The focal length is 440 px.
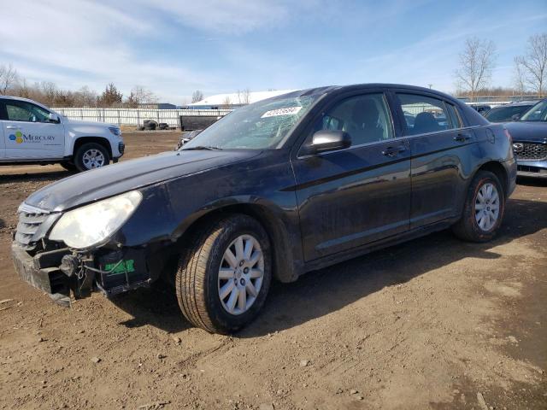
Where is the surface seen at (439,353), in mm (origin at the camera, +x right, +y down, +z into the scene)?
(1023, 913, 2709)

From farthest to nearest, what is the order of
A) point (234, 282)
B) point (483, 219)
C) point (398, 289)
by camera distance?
1. point (483, 219)
2. point (398, 289)
3. point (234, 282)

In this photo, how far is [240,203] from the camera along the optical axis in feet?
9.78

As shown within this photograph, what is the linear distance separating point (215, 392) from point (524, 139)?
7.90 meters

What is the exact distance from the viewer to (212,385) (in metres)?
2.43

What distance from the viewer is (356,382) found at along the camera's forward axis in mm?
2438

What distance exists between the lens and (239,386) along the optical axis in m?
2.42

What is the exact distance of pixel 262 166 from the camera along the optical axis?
3131 mm

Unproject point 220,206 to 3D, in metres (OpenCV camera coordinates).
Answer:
(-0.35, 0.01, 2.87)

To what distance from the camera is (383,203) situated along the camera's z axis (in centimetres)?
377

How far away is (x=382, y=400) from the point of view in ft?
7.51

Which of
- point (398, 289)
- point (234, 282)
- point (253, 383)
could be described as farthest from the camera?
point (398, 289)

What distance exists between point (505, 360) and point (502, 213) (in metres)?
2.88

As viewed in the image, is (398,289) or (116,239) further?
(398,289)

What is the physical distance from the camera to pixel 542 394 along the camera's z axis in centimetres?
229

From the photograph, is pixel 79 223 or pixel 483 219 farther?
pixel 483 219

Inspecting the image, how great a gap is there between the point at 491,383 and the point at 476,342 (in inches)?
17.9

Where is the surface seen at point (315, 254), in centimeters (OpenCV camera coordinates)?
(32, 37, 336)

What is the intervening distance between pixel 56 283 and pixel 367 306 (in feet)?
7.12

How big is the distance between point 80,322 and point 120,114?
1712 inches

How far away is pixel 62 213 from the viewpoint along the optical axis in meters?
2.76

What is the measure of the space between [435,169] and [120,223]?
117 inches
